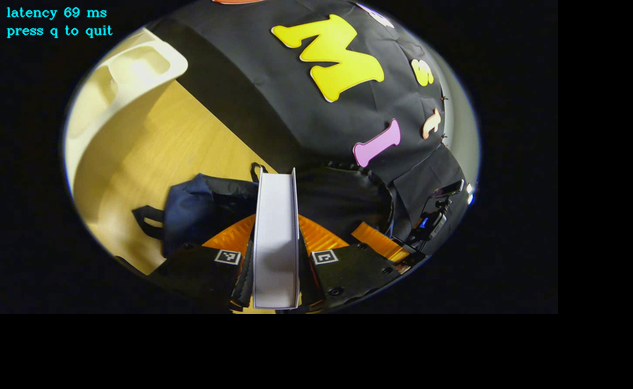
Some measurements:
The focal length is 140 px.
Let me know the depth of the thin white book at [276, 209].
about 4.6 inches
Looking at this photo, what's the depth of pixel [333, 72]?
about 13.0 inches
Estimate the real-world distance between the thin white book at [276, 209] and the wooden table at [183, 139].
about 11.0 inches
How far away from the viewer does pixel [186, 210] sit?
about 6.2 inches
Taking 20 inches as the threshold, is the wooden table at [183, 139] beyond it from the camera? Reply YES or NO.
NO
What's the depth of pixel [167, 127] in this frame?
about 9.2 inches
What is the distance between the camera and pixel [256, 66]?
about 12.2 inches
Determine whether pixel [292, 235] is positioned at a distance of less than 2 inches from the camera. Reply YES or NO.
NO
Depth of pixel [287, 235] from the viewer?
about 3.8 inches
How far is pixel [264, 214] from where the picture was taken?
about 4.4 inches
